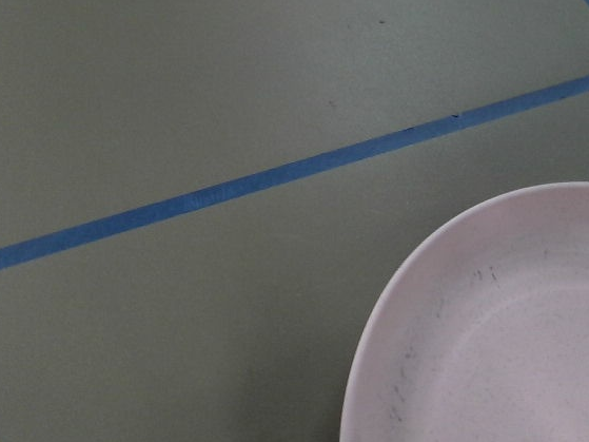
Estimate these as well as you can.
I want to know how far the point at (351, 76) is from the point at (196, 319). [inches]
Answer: Around 6.1 inches.
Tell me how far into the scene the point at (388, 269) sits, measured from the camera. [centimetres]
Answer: The camera is 22.4 centimetres from the point at (388, 269).
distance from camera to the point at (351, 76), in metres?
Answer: That's 0.273 metres.
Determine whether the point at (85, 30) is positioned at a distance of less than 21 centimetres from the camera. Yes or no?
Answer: No.
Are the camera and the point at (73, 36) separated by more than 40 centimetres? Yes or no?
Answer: No.
